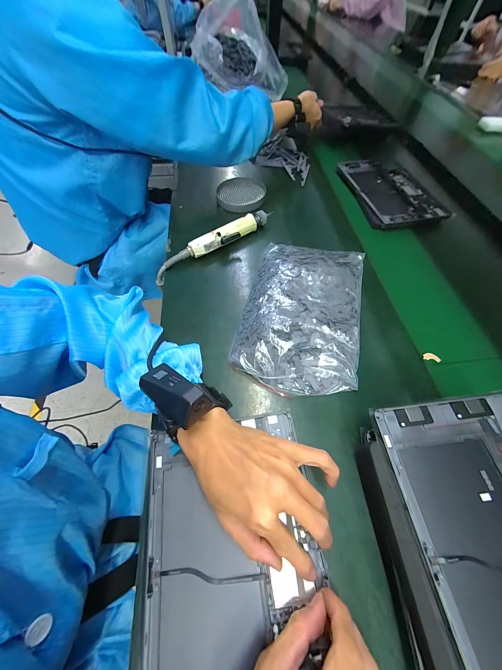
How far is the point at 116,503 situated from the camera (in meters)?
0.382

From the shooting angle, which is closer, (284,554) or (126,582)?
(284,554)

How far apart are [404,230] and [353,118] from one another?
43.3cm

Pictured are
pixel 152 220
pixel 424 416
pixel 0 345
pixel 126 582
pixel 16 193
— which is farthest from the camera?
pixel 152 220

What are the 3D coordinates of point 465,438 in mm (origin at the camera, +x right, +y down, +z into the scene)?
(225, 108, 252)

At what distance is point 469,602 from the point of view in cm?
19.4

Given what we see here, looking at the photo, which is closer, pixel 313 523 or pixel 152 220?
pixel 313 523

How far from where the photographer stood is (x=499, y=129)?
78.6 centimetres

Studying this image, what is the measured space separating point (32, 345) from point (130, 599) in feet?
1.242

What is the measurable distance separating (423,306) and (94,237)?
2.757 ft

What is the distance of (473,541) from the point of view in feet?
0.700

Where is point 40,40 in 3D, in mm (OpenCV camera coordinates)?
(-291, -406, 333)

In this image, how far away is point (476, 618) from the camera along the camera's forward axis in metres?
0.190

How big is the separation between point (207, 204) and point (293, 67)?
42.43 inches

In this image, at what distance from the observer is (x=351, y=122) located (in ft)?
2.253

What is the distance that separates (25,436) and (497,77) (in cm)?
222.1

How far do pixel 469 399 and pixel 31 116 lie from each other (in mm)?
758

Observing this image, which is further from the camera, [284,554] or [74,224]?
[74,224]

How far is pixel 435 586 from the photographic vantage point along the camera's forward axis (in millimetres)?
198

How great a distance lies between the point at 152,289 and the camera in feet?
2.326

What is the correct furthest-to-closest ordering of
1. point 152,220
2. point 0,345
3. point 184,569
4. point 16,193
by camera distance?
point 152,220 → point 16,193 → point 184,569 → point 0,345

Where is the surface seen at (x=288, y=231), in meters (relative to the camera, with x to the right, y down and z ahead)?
(0.088, -0.240, 0.561)

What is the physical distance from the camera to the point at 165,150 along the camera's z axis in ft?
1.547
